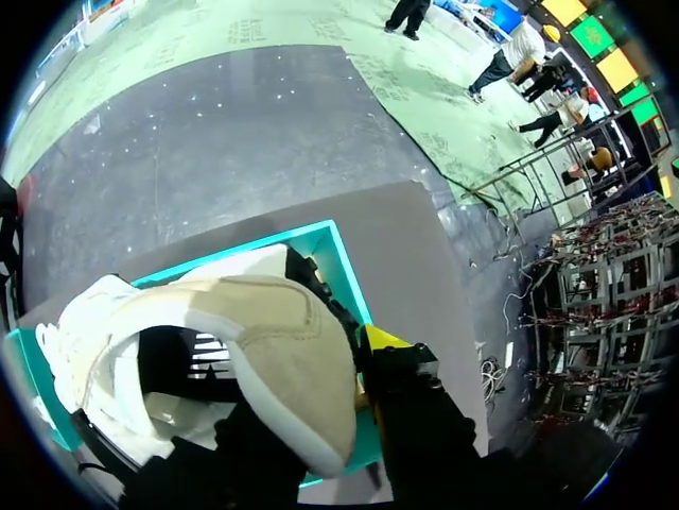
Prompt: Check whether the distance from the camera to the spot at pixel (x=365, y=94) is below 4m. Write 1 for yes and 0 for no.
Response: 1

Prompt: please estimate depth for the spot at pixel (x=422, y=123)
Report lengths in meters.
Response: 1.66m

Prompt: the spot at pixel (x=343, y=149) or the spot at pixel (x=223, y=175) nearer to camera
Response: the spot at pixel (x=223, y=175)

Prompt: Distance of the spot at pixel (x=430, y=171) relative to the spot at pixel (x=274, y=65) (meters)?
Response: 1.62m

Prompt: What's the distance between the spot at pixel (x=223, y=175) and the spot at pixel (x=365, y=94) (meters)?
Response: 1.30m

